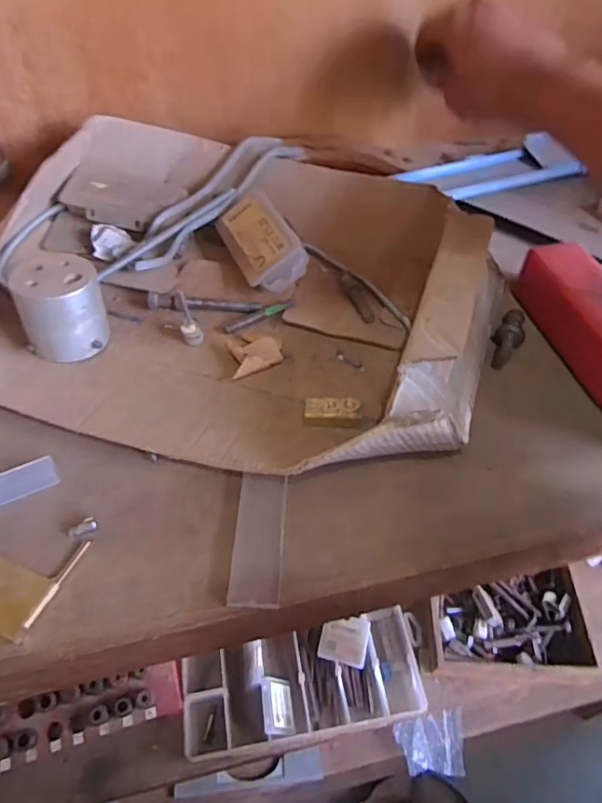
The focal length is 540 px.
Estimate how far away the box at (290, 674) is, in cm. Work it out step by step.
Edges: (182, 718), (415, 659)
True size ≈ 27.9 cm
Size in pixels = sqrt((415 - 182)^2 + (718 - 659)^2) = 240 px
Distance = focal length * true size / size in pixels = 540 * 27.9 / 240 = 62.8 cm
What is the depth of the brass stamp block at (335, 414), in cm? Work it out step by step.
Edges: (303, 411), (361, 413)
True size ≈ 3.4 cm
Size in pixels = sqrt((361 - 303)^2 + (413 - 411)^2) = 58 px
Distance = focal length * true size / size in pixels = 540 * 3.4 / 58 = 31.7 cm
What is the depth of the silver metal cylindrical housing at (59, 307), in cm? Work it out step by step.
Edges: (59, 253), (59, 363)
True size ≈ 6.8 cm
Size in pixels = 363 - 253 = 110 px
Distance = focal length * true size / size in pixels = 540 * 6.8 / 110 = 33.4 cm
